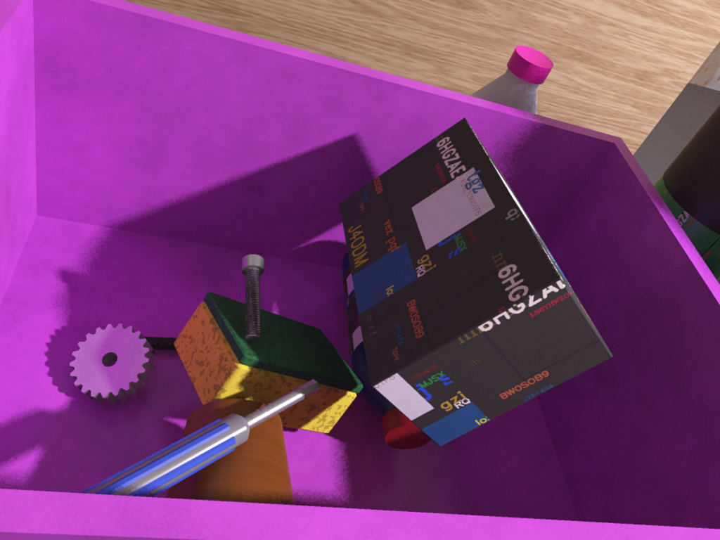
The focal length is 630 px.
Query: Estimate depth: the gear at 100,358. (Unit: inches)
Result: Close to 14.2 in.
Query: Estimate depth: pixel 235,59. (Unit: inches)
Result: Close to 14.8 in.
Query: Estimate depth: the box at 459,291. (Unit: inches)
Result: Close to 11.4 in.
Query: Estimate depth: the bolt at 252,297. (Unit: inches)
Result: Close to 13.2 in.
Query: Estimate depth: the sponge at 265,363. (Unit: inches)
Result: Close to 12.7 in.
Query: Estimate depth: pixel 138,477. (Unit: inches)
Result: Close to 10.0 in.
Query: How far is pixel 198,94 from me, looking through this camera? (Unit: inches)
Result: About 15.4 in from the camera.
